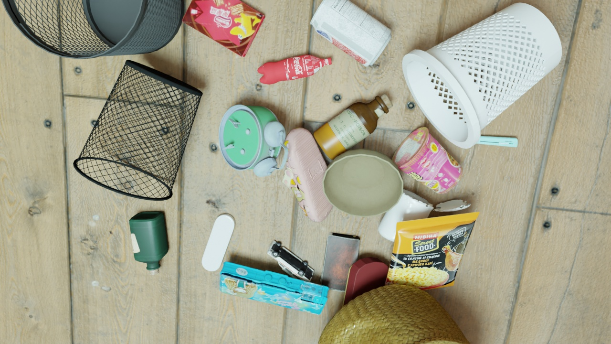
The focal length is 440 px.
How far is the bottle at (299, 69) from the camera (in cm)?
83.8
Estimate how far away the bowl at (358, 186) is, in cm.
84.2
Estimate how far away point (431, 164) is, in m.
0.80
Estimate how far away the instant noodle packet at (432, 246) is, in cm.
86.3
